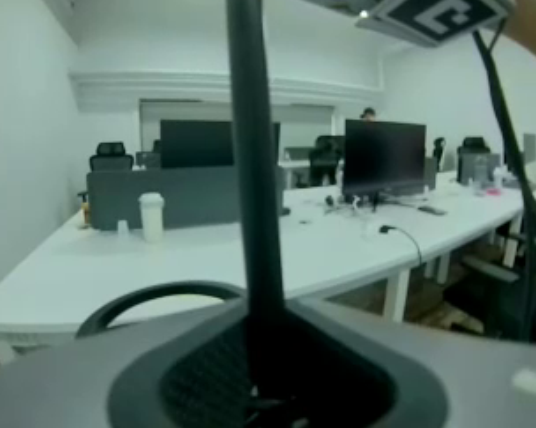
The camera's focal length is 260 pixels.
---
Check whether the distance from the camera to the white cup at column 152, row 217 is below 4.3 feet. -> yep
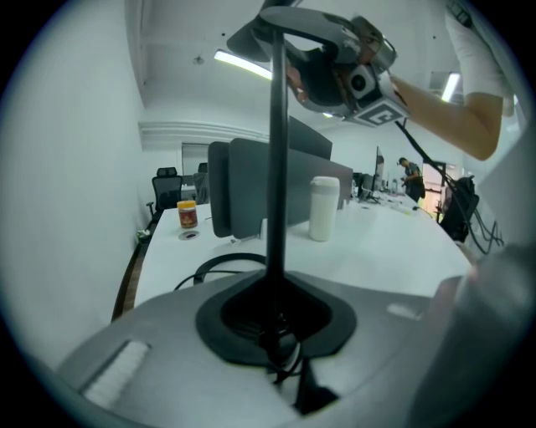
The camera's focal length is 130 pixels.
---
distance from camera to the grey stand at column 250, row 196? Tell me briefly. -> 1.0 feet from the camera.
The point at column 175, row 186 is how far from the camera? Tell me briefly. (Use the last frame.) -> 6.6 feet, roughly.
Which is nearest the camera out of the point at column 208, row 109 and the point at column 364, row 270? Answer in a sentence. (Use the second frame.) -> Pretty sure it's the point at column 364, row 270.
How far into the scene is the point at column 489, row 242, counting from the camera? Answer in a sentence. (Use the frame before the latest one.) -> The point at column 489, row 242 sits about 8.7 feet away.
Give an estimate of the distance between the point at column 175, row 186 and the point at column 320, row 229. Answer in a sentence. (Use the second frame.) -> I get 8.5 feet.
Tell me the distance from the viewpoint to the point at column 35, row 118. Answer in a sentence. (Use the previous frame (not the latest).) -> It's 6.4 feet away.
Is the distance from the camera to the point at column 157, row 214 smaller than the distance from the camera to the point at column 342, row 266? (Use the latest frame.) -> nope
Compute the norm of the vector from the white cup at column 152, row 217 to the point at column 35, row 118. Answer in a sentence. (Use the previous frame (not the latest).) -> The distance is about 7.4 feet.
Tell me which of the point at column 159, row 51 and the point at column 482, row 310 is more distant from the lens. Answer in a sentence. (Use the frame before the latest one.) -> The point at column 159, row 51 is deeper.
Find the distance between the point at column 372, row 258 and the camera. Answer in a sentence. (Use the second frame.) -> It's roughly 0.8 feet from the lens.
